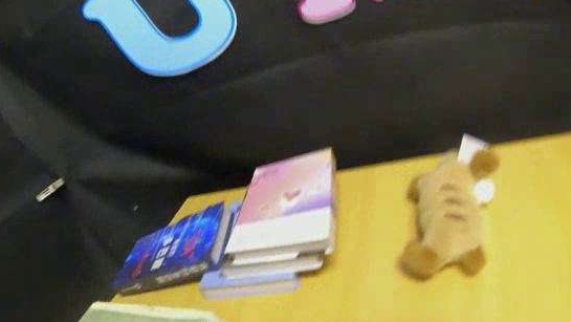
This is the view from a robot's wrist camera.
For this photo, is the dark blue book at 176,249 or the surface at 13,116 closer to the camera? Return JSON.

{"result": "dark blue book at 176,249"}

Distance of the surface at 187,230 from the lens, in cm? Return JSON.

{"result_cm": 68.0}

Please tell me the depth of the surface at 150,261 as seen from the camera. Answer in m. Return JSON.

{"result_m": 0.633}

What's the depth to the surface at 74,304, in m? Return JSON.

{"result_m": 0.851}

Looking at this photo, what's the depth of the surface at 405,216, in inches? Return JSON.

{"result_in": 23.0}

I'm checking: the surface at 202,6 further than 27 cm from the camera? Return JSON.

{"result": true}

